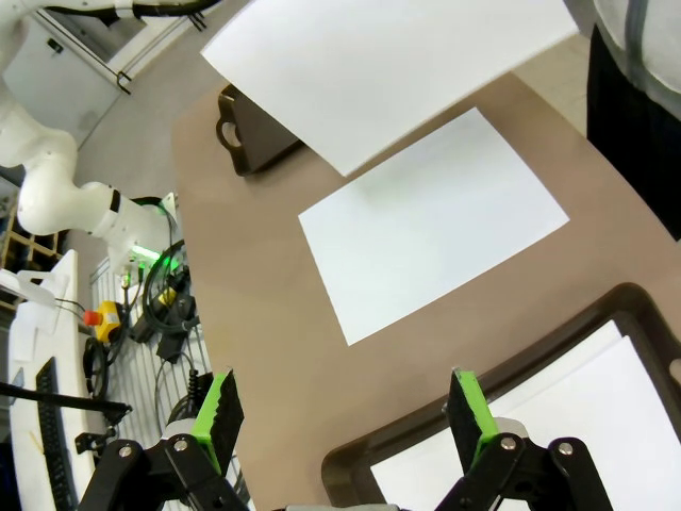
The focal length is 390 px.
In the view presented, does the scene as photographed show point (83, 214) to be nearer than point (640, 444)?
No

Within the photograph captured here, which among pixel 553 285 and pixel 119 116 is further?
pixel 119 116

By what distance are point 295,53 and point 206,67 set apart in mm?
3102

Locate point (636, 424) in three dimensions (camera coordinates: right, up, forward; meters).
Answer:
(0.287, -0.154, 0.272)

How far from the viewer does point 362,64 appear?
0.314 metres

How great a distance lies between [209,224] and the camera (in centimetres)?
62.5

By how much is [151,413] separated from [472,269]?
70.7 cm

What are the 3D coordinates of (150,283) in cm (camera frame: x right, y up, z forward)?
(-44.3, -3.9, 80.5)

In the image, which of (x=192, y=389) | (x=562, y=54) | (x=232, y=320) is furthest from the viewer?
(x=562, y=54)

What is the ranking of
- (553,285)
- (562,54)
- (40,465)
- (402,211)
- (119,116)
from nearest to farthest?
(553,285)
(402,211)
(40,465)
(562,54)
(119,116)

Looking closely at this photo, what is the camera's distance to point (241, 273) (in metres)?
0.554

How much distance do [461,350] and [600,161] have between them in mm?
289

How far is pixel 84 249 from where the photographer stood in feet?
8.203

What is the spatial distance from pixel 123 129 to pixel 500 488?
397.6cm

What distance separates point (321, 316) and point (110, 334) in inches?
25.49

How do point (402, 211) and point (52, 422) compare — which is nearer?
point (402, 211)

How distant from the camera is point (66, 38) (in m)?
2.839

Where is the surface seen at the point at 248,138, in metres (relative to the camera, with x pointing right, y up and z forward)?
(-0.172, 0.232, 0.655)

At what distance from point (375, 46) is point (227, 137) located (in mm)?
456

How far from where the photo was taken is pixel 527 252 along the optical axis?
390 millimetres

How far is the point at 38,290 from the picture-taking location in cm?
73.5

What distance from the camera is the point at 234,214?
1.982 ft

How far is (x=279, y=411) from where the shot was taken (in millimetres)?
449
